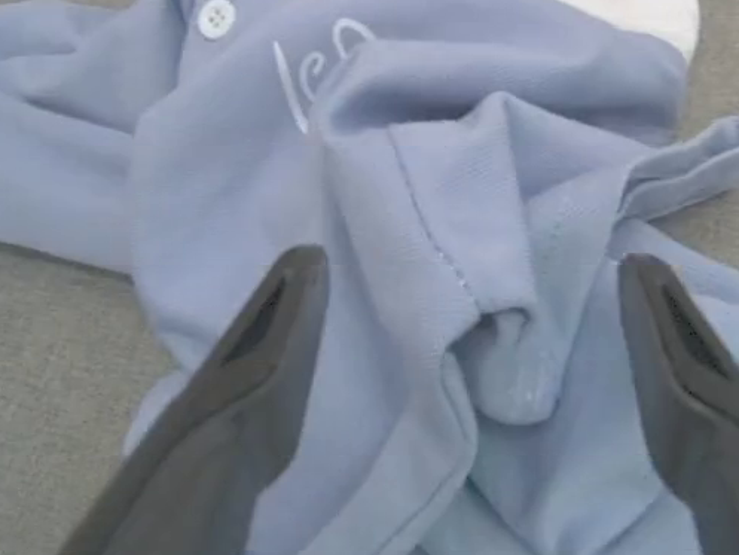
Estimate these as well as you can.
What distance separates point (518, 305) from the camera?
13.3 centimetres
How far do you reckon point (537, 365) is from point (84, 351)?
16.5 centimetres
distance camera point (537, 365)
14.2 centimetres
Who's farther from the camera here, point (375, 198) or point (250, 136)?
point (250, 136)
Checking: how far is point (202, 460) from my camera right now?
7.6 centimetres
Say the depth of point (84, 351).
25.1 centimetres
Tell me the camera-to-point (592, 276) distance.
14.6 centimetres
